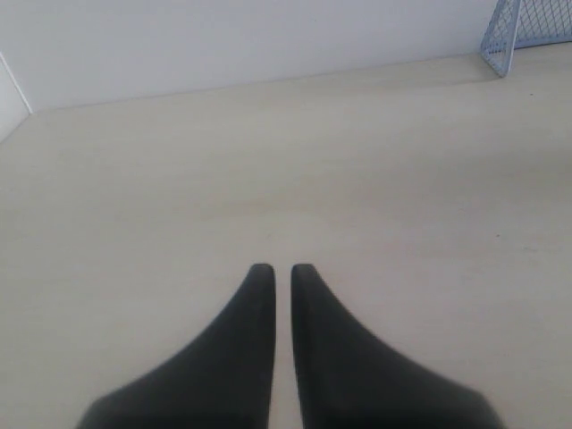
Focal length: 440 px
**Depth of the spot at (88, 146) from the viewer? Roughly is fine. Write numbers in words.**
Five hundred ninety-seven millimetres.

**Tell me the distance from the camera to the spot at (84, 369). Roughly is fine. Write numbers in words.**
Three hundred fourteen millimetres.

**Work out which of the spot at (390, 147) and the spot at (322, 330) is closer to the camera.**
The spot at (322, 330).

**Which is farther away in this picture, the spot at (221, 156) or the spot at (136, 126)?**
The spot at (136, 126).

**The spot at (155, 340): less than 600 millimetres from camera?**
Yes.

